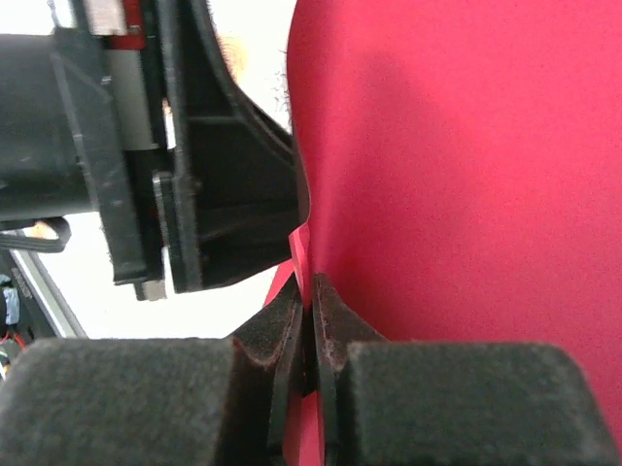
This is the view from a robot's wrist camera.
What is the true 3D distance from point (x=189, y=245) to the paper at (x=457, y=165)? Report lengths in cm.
11.2 centimeters.
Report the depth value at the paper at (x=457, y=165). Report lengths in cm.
16.0 centimeters.
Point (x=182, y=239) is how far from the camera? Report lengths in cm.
12.4 centimeters.
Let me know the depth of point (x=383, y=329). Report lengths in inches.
6.9 inches.
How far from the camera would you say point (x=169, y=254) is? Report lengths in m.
0.127 meters.
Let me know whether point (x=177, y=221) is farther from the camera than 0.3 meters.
No.
